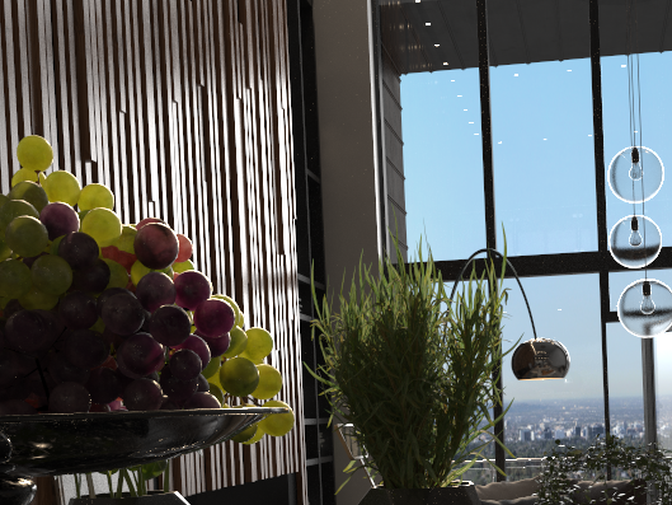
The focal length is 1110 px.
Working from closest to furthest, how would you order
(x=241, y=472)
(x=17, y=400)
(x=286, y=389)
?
(x=17, y=400) → (x=241, y=472) → (x=286, y=389)

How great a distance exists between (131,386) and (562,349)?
5.36 meters

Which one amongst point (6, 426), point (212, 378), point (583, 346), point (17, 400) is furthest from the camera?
point (583, 346)

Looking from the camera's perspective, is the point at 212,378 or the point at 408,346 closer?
the point at 212,378

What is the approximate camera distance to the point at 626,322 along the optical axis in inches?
175

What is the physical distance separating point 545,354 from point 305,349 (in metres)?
2.80

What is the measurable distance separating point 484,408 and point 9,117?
3.25 m

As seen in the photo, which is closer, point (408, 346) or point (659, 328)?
point (408, 346)

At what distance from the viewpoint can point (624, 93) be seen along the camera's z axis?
28.5ft

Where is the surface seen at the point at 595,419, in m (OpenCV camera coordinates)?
(2.00, 1.27, 8.41)

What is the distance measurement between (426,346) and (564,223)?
7947 mm

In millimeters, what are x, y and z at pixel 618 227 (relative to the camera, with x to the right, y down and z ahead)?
(1279, -119, 5050)

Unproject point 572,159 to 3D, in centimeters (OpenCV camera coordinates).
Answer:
(183, -71, 872)

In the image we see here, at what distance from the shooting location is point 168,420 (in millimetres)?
569

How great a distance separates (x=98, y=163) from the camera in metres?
4.51

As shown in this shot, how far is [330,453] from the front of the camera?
8533 millimetres

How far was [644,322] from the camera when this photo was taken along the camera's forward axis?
4384 mm

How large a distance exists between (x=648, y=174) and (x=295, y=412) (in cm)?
302

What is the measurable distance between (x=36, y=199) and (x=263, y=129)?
20.3ft

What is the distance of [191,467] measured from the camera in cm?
515

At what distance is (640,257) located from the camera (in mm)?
4994

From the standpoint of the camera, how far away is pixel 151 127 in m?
5.07
